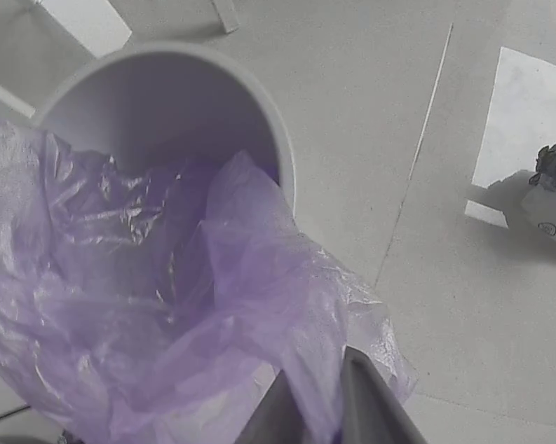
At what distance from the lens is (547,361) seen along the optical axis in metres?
0.368

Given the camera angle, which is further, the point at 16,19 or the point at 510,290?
the point at 16,19

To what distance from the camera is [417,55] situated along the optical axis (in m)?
0.454

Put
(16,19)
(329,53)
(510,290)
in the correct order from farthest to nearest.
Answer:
1. (16,19)
2. (329,53)
3. (510,290)

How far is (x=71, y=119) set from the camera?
0.916 ft

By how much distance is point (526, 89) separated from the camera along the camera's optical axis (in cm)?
41.5

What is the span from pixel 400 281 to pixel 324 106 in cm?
24.7

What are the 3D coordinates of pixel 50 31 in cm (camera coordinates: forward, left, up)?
(59.5, 45.7, 35.0)

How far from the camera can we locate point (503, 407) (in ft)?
1.222

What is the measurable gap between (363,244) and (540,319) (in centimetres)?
24.3

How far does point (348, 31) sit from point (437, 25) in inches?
5.34

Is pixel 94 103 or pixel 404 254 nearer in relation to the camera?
pixel 94 103

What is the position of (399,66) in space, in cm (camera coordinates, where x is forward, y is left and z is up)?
(45.6, -16.8, 21.3)

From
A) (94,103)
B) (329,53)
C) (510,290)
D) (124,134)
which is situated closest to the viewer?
(94,103)

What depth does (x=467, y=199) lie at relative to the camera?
416 mm

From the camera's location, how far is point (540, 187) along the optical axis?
1.163 ft

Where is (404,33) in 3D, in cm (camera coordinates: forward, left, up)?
(46.2, -18.0, 27.1)

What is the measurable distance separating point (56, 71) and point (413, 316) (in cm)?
68.7

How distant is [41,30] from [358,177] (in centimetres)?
67.8

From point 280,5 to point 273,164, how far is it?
0.412 metres

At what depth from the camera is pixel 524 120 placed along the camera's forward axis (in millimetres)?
411

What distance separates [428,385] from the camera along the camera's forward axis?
0.395 meters

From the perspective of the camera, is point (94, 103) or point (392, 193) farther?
point (392, 193)
